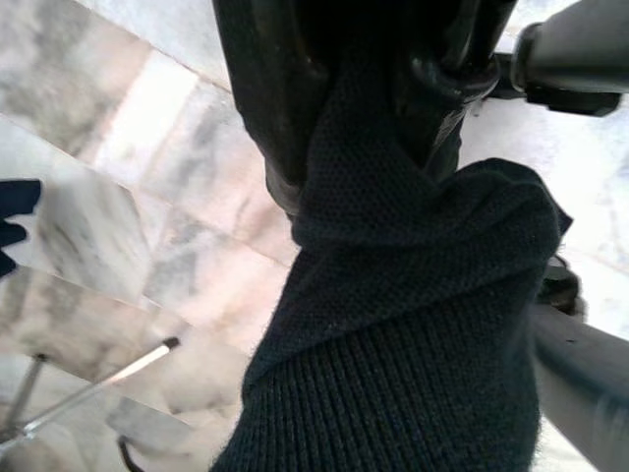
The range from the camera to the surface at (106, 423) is 1100 mm.
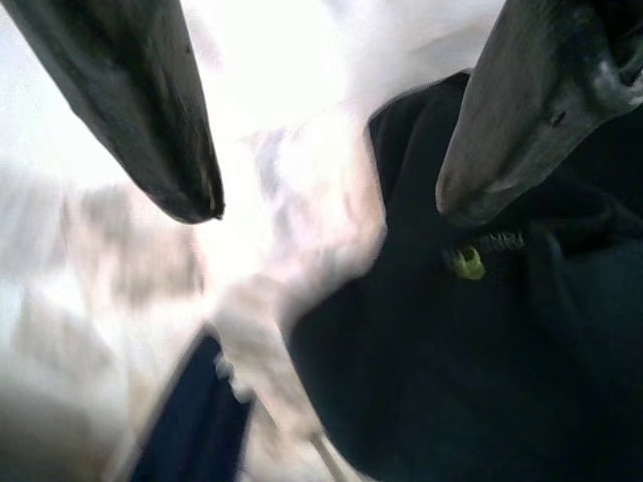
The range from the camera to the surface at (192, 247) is 922 mm.
